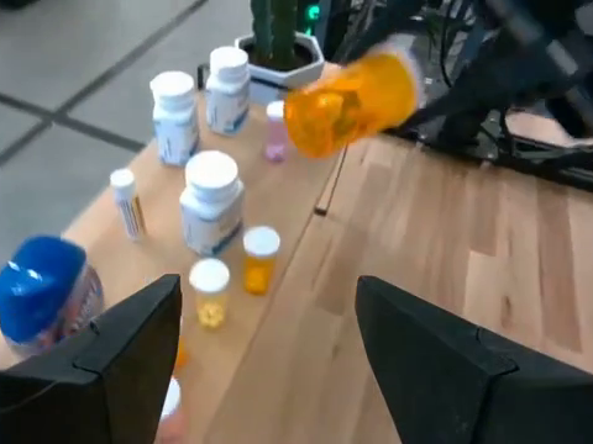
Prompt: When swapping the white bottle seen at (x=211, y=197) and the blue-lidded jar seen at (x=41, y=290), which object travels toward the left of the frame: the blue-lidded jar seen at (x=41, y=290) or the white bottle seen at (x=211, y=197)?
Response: The white bottle.

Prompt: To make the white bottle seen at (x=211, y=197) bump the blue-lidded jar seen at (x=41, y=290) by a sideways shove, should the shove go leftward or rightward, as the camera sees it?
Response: Leftward.

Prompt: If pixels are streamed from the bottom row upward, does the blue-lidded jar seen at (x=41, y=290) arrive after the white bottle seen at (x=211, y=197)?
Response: No.

